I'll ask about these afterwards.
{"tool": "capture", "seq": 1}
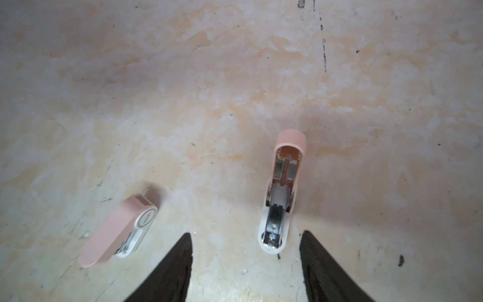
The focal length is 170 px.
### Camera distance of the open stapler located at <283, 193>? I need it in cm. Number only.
16

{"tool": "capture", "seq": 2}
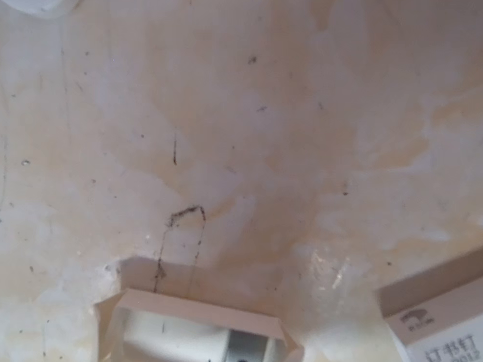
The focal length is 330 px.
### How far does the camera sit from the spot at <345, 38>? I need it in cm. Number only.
9

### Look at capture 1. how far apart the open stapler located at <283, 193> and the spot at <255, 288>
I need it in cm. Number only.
9

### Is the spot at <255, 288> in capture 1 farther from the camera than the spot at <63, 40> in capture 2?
Yes.

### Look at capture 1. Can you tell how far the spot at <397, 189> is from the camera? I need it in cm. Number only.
16

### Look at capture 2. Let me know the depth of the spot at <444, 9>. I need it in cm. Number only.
9

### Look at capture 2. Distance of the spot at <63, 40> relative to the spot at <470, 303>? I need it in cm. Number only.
14

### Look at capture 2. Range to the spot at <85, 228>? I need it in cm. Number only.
10

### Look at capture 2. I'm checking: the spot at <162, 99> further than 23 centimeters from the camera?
No.

